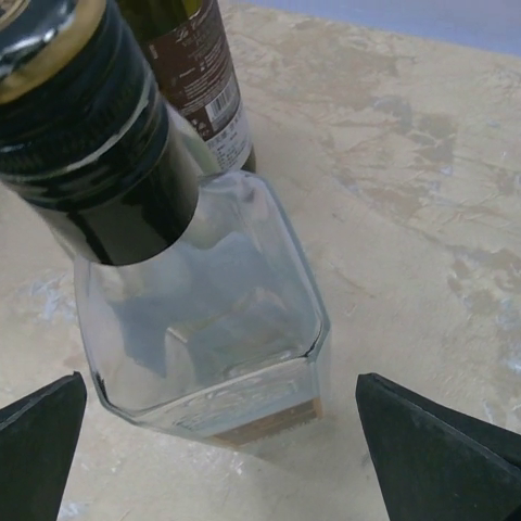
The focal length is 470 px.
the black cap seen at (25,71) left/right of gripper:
Left
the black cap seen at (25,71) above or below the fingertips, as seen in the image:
Above
